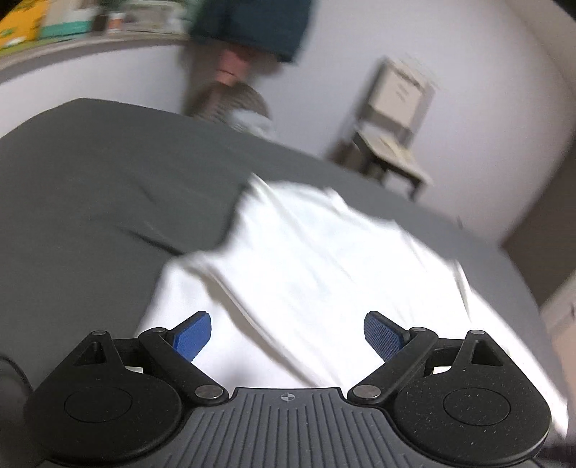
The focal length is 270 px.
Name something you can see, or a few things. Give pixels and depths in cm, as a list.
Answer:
- bed [90, 187]: 27.2 cm
- white long-sleeved shirt [324, 259]: 34.1 cm

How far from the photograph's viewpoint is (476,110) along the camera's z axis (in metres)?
1.480

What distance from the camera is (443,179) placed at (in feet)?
6.180

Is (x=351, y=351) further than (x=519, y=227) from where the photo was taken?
No

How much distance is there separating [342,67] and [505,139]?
1502mm

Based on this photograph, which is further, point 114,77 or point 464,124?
point 464,124

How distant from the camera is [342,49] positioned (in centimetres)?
130.5

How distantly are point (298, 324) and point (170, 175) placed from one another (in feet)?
0.892

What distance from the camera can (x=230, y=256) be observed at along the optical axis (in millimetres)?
282

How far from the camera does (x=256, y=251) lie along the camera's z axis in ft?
0.978

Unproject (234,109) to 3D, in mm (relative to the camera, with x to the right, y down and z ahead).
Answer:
(-318, -798, 1372)

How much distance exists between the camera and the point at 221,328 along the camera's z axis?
0.223m

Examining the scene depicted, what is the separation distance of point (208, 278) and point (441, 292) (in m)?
0.377

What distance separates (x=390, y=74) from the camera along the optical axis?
135.3cm

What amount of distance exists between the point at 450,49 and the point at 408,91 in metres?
0.507

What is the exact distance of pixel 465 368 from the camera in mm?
64

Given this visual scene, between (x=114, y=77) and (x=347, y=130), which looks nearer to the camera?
(x=114, y=77)

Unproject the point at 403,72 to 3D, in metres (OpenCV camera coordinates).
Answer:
(0.712, -1.134, 1.346)
